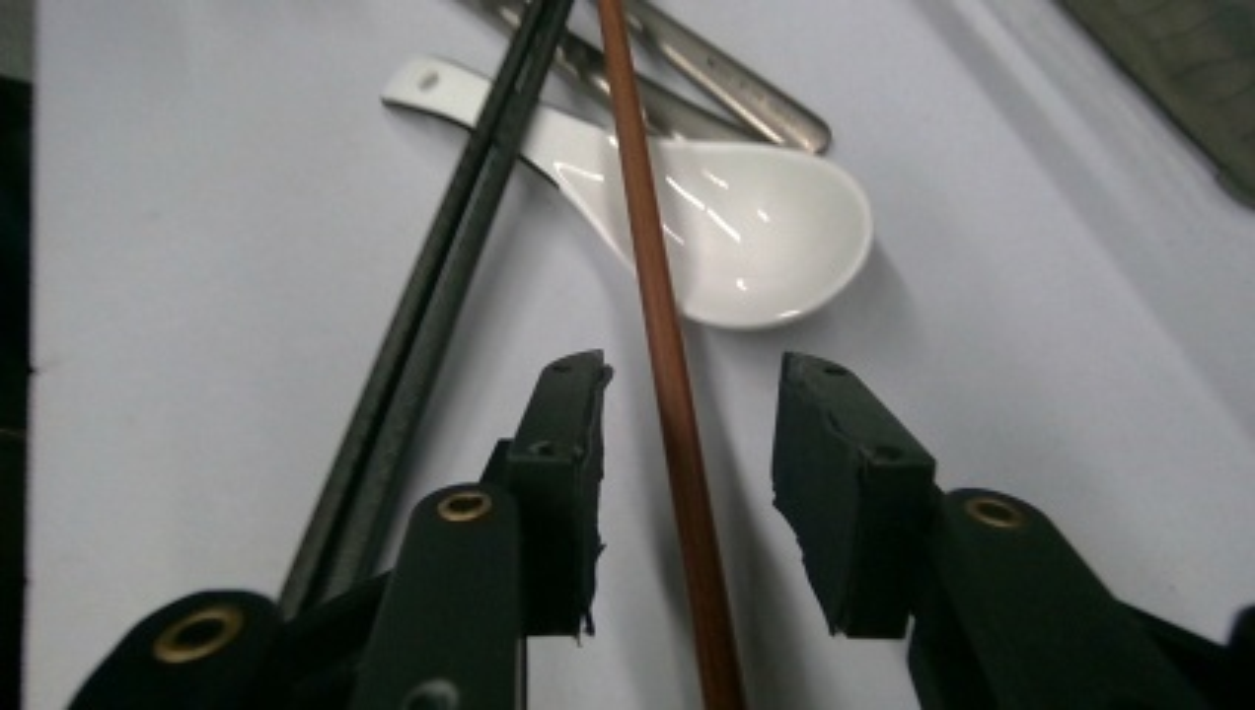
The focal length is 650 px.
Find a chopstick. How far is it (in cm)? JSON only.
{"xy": [338, 554], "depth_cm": 12.2}
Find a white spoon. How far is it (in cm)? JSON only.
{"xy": [765, 208], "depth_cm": 12.8}
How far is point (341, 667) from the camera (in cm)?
6.1
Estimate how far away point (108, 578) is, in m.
0.131
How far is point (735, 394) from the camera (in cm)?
13.2
